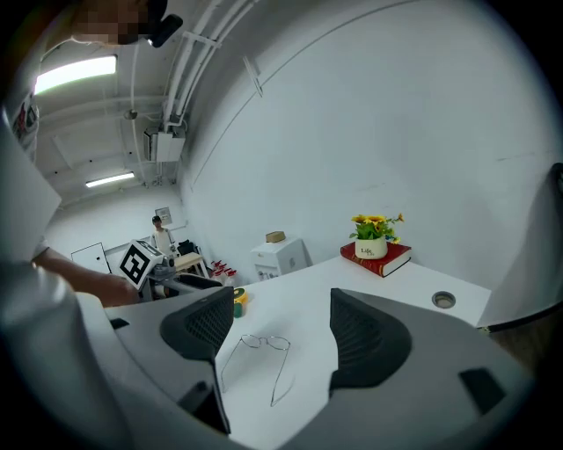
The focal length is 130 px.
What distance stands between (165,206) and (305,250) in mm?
5388

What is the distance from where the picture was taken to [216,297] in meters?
0.072

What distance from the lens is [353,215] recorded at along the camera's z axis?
71.7 cm

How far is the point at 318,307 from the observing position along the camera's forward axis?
368 millimetres

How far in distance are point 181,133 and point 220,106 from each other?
4.606 ft

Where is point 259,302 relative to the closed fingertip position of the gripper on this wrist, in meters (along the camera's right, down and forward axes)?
(-0.068, 0.254, 0.361)

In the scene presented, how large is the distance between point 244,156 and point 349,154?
102.6 cm

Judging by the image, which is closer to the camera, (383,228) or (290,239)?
(383,228)

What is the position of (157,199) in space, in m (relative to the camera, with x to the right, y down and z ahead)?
(-4.455, -0.874, 3.785)

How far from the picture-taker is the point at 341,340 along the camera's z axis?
66 mm

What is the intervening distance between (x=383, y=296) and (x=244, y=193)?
139.4 centimetres

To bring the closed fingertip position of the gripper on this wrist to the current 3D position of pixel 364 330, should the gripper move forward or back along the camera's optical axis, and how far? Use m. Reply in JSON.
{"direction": "back", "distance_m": 0.056}

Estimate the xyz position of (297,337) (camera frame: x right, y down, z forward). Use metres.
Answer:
(0.047, 0.294, 0.278)

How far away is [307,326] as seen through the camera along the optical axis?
1.006 ft

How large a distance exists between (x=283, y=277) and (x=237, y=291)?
0.762 ft

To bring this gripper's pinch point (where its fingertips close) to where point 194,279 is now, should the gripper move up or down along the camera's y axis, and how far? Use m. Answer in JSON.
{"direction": "down", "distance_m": 0.070}

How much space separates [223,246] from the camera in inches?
85.53

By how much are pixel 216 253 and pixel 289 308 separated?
100.35 inches

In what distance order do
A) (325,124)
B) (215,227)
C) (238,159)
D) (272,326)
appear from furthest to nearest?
(215,227) → (238,159) → (325,124) → (272,326)

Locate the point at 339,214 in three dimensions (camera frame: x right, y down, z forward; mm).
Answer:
(369, -56, 777)

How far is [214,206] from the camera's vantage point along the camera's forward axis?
6.866 ft

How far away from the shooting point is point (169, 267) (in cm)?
22.3

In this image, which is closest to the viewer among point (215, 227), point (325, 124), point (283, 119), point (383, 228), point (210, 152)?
point (383, 228)

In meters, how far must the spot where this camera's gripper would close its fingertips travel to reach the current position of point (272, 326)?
0.344

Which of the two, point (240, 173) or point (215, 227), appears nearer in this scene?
point (240, 173)

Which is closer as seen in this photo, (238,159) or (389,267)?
(389,267)

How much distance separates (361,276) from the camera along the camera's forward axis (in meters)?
0.438
